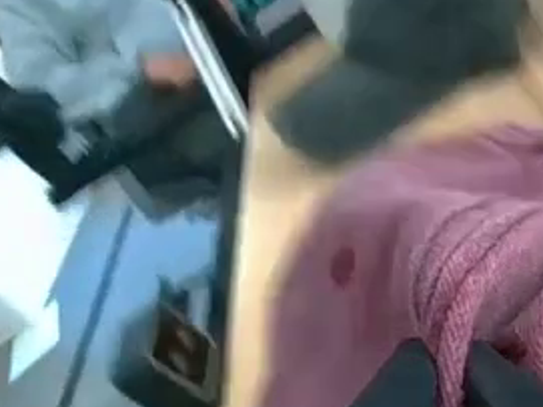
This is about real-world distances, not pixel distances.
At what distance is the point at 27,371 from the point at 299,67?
256.5 cm

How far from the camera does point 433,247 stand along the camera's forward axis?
0.365ft

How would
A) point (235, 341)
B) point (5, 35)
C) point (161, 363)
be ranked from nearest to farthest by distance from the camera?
1. point (161, 363)
2. point (235, 341)
3. point (5, 35)

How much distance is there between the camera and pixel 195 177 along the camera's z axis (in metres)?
1.670

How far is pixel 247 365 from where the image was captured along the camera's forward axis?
0.361m

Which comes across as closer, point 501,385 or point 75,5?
point 501,385

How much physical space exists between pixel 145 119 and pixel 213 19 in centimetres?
16.6

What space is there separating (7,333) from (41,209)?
2.033ft

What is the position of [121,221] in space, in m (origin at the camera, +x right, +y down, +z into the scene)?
(-0.723, 0.097, 3.384)

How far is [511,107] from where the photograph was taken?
0.373 meters

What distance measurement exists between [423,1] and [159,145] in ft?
1.387

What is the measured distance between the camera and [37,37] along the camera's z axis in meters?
1.609

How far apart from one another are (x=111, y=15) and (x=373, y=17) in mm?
1290

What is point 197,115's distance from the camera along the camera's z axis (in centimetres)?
75.7

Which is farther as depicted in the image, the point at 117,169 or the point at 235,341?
the point at 117,169

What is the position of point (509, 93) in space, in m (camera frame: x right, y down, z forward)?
(0.146, -0.068, 0.385)

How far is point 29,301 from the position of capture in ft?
10.597

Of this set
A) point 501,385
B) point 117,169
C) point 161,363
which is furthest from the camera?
point 117,169

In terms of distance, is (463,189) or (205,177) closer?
(463,189)

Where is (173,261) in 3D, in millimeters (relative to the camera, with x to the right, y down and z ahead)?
(-379, 236, 2683)

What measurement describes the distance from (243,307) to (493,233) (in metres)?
0.311

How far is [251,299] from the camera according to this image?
1.343ft

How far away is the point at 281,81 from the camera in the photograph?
25.85 inches
